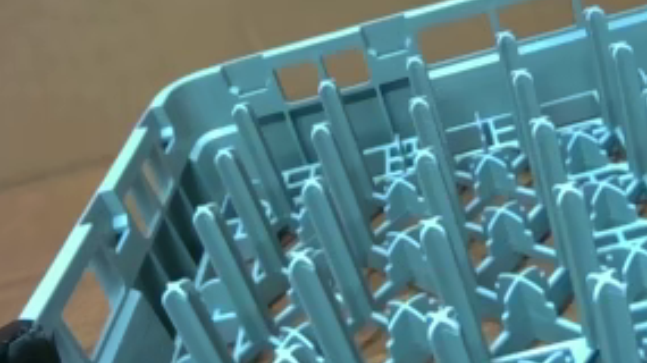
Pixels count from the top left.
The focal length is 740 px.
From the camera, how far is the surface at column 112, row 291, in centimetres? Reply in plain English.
The camera sees the surface at column 112, row 291 at a depth of 36.8 centimetres.
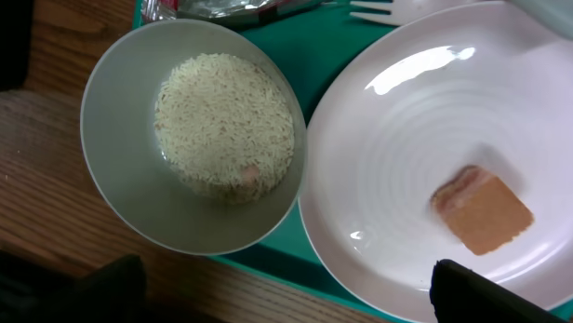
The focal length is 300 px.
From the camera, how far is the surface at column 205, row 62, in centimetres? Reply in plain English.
The camera sees the surface at column 205, row 62 at a depth of 18.3 centimetres.
